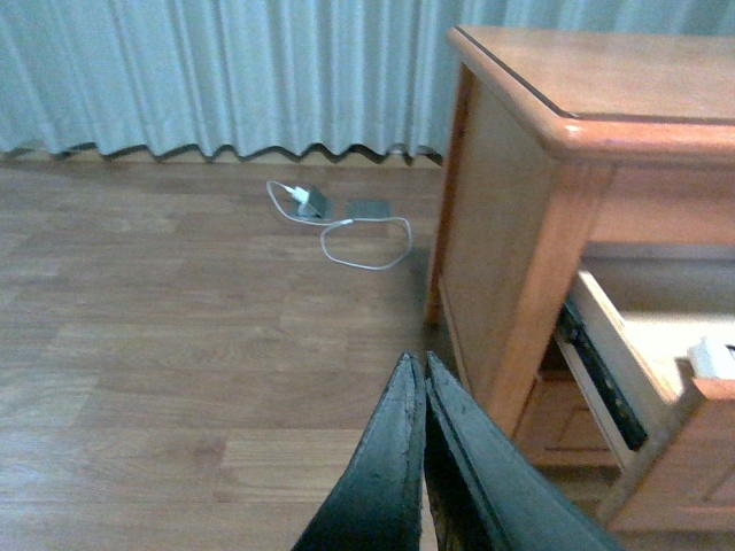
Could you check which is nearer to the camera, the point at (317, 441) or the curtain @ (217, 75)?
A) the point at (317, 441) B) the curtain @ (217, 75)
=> A
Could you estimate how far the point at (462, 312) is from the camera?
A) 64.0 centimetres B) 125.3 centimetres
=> A
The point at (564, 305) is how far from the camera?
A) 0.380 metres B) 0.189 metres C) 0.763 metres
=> A
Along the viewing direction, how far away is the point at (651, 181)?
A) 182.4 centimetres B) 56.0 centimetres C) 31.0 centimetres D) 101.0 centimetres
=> C
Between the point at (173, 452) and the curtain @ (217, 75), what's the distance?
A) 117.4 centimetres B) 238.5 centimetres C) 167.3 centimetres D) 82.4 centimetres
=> A
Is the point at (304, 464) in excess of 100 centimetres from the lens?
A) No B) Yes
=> A
